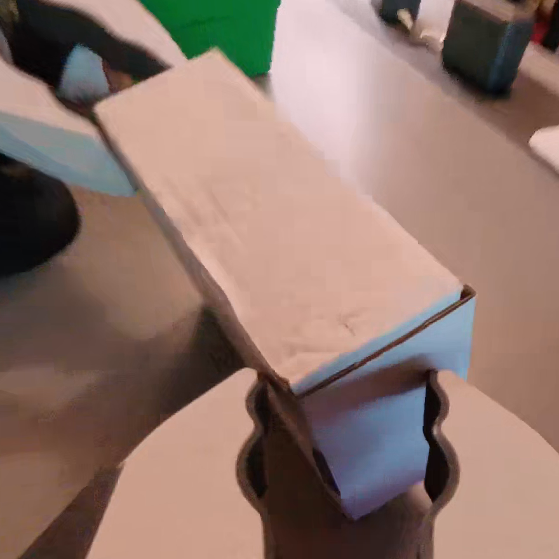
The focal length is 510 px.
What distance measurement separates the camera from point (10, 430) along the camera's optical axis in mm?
226

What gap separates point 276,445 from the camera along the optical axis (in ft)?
0.731

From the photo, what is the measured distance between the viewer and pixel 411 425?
0.486ft

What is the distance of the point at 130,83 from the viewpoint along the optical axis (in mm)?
266

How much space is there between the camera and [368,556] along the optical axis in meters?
0.183

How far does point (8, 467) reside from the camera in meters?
0.212

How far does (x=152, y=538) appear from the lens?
2.92 inches

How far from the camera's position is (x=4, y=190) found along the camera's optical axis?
0.330m

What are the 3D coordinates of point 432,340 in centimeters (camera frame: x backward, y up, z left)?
(-12.9, -1.7, -4.0)

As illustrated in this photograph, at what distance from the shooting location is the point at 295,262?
143mm
